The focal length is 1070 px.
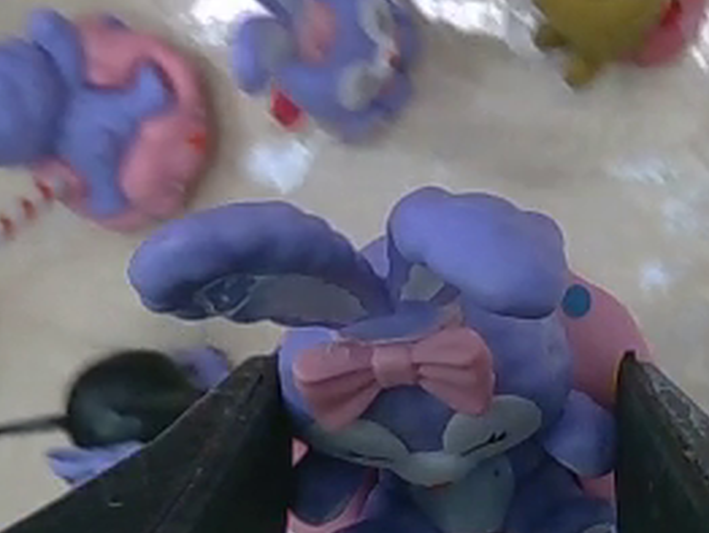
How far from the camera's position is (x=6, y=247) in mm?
346

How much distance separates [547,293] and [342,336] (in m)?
0.023

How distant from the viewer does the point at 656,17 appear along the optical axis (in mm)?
247

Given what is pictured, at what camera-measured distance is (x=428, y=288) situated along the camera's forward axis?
0.381 ft

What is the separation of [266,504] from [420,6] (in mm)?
199

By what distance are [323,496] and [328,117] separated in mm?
143

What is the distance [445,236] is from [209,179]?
0.723 feet

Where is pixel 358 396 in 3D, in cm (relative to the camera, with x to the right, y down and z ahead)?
(0.1, 1.4, 11.7)

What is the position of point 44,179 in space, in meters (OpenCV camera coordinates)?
(-0.086, -0.024, 0.307)

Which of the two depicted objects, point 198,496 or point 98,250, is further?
point 98,250

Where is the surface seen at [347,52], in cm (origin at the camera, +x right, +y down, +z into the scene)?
(-0.1, -5.0, 24.9)

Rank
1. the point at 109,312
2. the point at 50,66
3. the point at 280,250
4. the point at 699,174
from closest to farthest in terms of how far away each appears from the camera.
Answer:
1. the point at 280,250
2. the point at 699,174
3. the point at 50,66
4. the point at 109,312

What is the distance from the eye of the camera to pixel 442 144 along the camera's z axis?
0.950 feet

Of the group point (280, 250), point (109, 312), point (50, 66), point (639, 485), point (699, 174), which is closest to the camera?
point (280, 250)

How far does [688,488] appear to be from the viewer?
94mm

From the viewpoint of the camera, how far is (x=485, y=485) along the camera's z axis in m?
0.134

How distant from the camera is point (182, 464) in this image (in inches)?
4.15

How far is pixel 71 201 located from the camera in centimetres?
31.2

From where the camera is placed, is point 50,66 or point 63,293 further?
point 63,293

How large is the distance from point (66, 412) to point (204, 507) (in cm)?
20.1

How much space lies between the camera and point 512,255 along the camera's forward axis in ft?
0.347

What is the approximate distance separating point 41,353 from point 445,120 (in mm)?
148

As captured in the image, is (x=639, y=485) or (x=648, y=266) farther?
(x=648, y=266)
